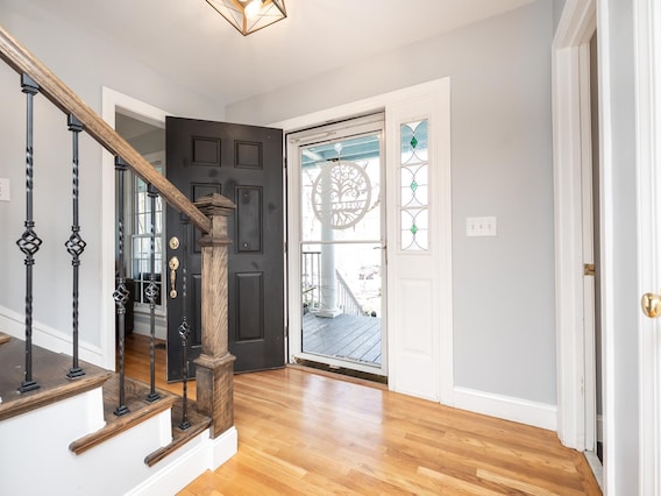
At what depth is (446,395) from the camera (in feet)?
6.92

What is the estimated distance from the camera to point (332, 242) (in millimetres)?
2800

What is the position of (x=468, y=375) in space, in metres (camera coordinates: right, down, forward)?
(0.92, 0.85, 2.07)

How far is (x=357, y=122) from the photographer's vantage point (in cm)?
258

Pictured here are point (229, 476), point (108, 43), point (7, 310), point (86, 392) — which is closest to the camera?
point (86, 392)

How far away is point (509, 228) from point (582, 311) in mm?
588

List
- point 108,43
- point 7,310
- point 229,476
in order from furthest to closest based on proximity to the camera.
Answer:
point 108,43 > point 7,310 > point 229,476

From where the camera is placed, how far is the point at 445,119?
214cm

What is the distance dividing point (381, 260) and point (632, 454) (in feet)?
5.83

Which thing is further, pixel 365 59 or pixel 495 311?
pixel 365 59

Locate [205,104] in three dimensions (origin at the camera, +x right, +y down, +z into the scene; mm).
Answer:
(-1262, -1444, 2989)

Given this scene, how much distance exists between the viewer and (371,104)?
7.87ft

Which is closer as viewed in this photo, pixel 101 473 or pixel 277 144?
pixel 101 473

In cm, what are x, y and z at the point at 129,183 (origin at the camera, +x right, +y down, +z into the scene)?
(-272, -87, 398)

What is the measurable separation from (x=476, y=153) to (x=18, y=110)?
295 cm

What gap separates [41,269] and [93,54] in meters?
1.59

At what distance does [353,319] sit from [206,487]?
5.96 ft

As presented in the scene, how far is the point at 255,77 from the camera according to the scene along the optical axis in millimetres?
2689

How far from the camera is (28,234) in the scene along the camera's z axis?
0.84m

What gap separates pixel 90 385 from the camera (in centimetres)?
98

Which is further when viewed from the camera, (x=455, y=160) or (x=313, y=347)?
(x=313, y=347)

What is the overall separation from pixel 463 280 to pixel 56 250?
2782mm

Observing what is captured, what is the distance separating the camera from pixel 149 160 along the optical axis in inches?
150
